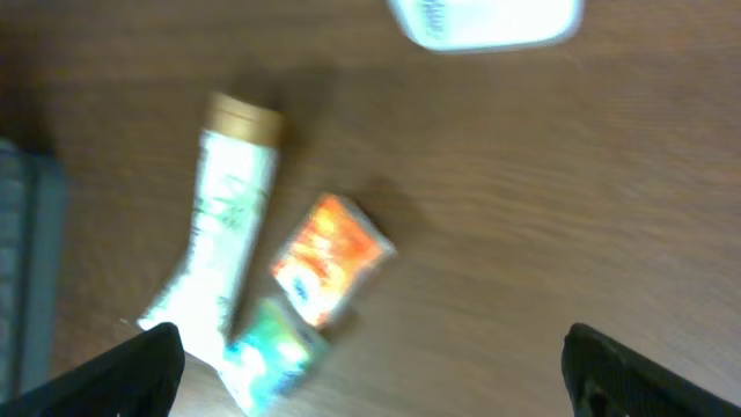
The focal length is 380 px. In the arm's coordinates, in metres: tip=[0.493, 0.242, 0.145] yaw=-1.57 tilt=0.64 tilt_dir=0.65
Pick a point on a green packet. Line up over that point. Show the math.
Green packet: at (271, 357)
Going straight down, the gripper lands at: (469, 279)
Gap right in the image ≈ -0.124 m
Gap up in the image ≈ -0.055 m
Image right, in the arm's axes = (cos(yaw), sin(yaw)) = (cos(-1.57), sin(-1.57)) = (0.001, -1.000)
Image up, in the arm's axes = (-sin(yaw), cos(yaw)) = (1.000, 0.001)
Move = gap right · image right + gap up · image up = -0.124 · (0.001, -1.000) + (-0.055) · (1.000, 0.001) = (-0.055, 0.124) m
Goal = tip + move = (0.493, 0.242) + (-0.055, 0.124) = (0.438, 0.366) m
Distance to move = √((-0.055)² + 0.124²) = 0.136 m
Already lined up (within 0.02 m)? 0.136 ≥ 0.02, so no
